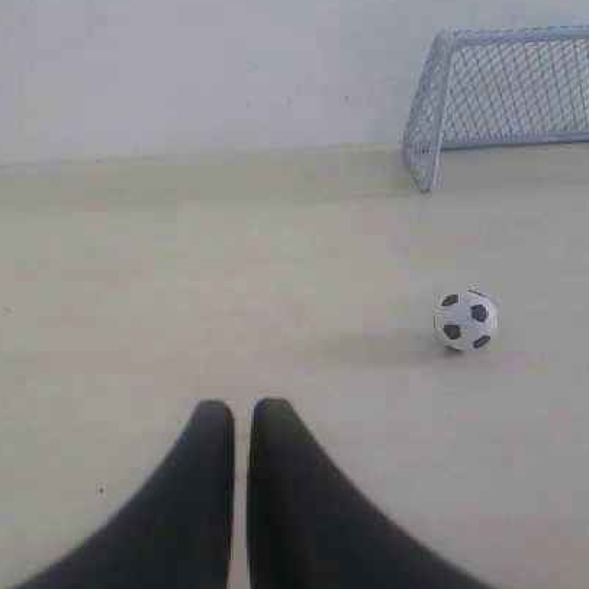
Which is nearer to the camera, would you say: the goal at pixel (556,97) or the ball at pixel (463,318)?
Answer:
ball
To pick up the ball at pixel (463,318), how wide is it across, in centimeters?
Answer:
3.4
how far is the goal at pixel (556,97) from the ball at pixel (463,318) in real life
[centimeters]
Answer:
35.7
